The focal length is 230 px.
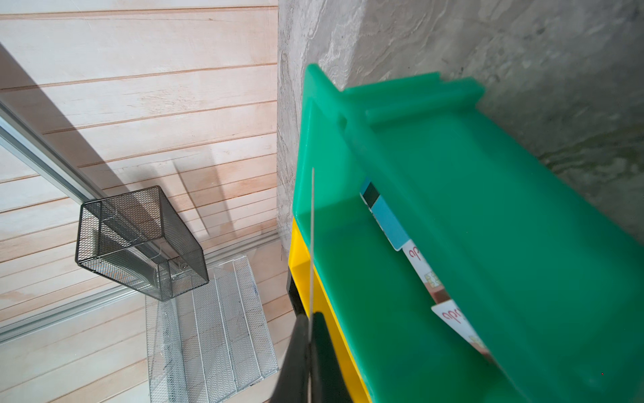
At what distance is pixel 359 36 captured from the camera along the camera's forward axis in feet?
0.57

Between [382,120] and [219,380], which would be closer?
[382,120]

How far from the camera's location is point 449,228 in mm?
61

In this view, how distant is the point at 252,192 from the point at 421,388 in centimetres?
57.9

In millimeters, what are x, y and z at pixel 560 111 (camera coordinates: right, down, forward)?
(97, -31, 86)

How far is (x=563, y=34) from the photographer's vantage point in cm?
8.1

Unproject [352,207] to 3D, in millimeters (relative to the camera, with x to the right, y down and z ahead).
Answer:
(37, 6, 194)

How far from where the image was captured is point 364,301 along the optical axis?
0.511 feet

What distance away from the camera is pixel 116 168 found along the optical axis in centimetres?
43.2

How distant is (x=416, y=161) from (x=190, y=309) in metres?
0.79

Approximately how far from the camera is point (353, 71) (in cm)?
19.3

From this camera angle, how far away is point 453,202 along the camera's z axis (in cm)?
7.2

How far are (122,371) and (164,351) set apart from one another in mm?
148

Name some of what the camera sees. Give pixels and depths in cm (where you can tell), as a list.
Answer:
- card [390, 222]
- green bin [488, 209]: 7.2 cm

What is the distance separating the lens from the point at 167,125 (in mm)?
406

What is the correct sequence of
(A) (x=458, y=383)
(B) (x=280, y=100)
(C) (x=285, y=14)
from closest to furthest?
(A) (x=458, y=383)
(C) (x=285, y=14)
(B) (x=280, y=100)

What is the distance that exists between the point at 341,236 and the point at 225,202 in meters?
0.53

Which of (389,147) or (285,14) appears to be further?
(285,14)
